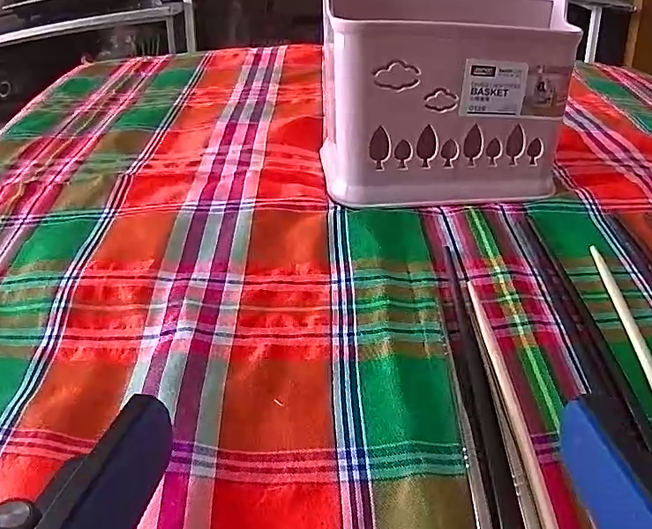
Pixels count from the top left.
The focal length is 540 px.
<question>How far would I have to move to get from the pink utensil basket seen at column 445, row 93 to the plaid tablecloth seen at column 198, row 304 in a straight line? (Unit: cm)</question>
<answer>about 17.1cm</answer>
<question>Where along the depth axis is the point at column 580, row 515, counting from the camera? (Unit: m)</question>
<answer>about 0.153m</answer>
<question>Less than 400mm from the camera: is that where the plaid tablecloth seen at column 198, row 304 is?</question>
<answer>yes</answer>
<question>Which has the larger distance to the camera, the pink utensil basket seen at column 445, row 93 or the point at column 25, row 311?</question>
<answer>the pink utensil basket seen at column 445, row 93</answer>
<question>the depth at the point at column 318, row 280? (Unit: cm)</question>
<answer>about 25.8cm</answer>
